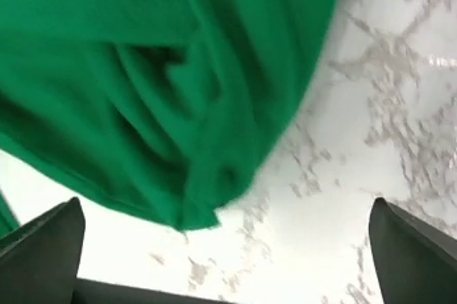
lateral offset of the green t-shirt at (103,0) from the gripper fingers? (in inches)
Best guess: 1.9 inches left.
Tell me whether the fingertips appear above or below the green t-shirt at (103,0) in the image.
The fingertips appear below the green t-shirt at (103,0) in the image.
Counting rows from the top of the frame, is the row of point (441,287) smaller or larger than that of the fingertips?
The row number is larger for point (441,287).
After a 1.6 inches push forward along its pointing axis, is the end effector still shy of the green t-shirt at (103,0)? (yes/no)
yes
